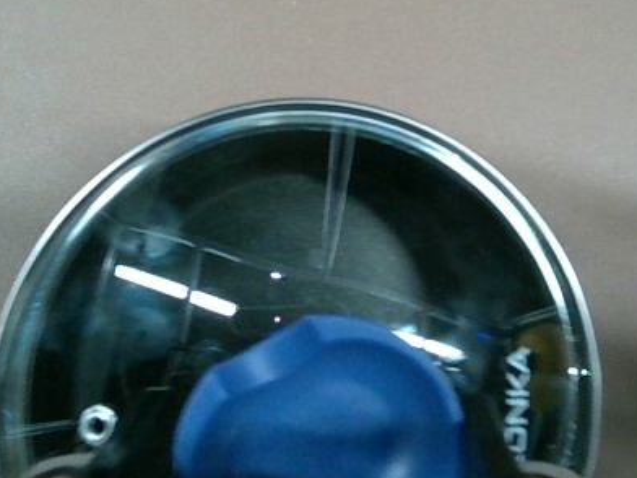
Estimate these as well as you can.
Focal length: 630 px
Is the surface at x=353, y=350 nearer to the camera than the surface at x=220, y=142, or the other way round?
surface at x=353, y=350

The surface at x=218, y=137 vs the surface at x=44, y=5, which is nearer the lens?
surface at x=218, y=137

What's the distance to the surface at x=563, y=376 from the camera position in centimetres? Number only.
18.5

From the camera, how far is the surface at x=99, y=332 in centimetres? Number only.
18.9

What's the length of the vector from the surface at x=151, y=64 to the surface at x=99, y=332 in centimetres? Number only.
12.4

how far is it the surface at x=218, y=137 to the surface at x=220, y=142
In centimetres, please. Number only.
0.3

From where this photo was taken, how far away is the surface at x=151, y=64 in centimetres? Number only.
26.2

